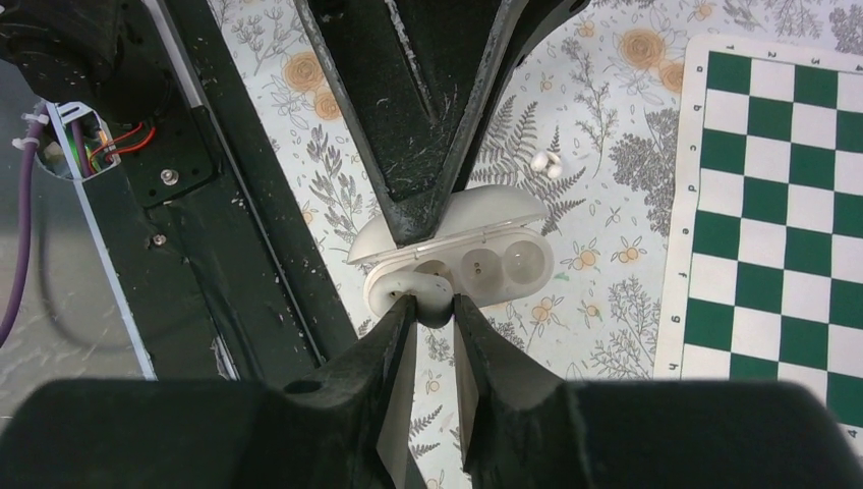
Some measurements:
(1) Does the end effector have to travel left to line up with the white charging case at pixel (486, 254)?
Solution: nope
